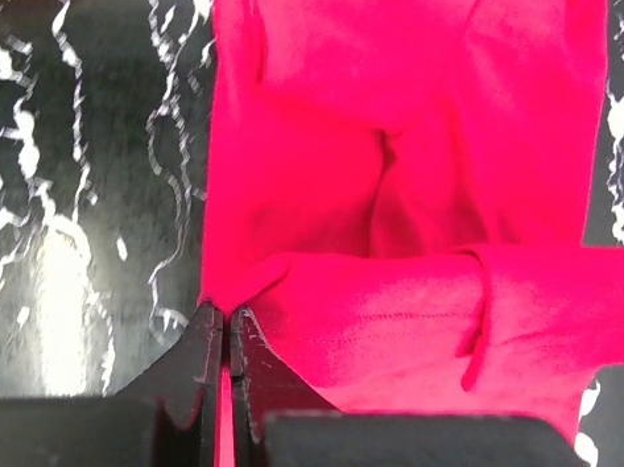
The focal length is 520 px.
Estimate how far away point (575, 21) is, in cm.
24.1
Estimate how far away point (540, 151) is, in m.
0.246
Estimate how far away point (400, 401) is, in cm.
19.4
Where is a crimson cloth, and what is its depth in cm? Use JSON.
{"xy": [408, 102], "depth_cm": 23.6}
